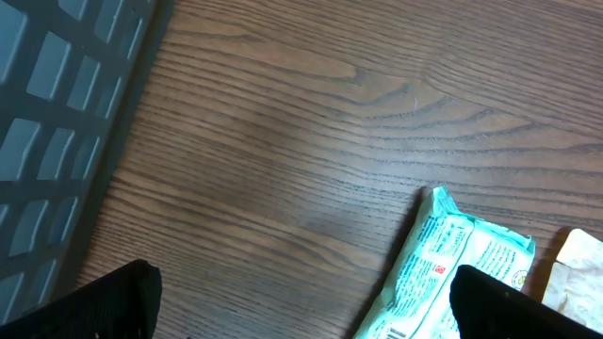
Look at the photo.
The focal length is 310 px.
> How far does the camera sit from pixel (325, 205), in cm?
21.4 cm
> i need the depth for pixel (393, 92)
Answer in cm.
21.8 cm
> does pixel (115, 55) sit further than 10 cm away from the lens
yes
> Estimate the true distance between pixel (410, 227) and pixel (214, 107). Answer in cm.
16.2 cm
